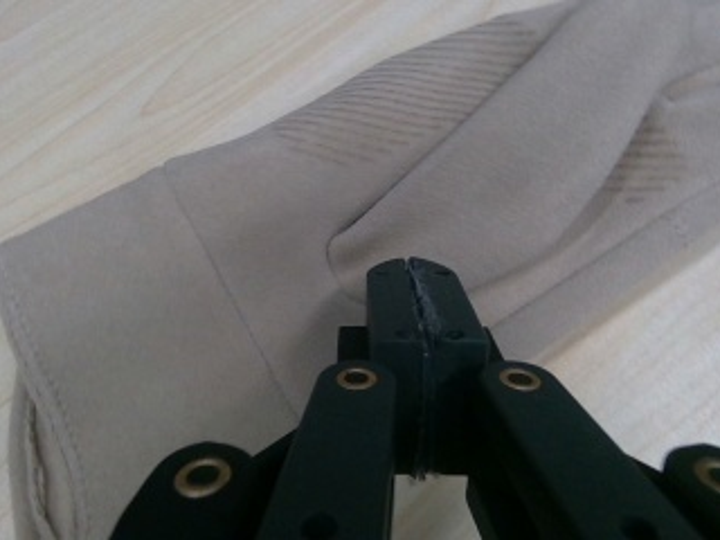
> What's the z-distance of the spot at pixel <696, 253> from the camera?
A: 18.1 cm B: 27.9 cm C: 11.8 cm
C: 11.8 cm
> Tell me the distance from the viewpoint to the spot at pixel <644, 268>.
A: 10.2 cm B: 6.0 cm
A: 10.2 cm
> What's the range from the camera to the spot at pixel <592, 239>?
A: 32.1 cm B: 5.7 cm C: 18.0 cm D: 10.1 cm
D: 10.1 cm
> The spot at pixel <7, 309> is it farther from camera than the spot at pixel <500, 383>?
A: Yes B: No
A: Yes
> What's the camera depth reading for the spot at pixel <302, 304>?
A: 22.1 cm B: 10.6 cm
B: 10.6 cm
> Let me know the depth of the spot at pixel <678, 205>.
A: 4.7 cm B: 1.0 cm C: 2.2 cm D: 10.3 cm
D: 10.3 cm
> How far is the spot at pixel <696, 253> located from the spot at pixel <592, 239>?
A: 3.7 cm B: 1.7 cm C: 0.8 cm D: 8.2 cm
A: 3.7 cm
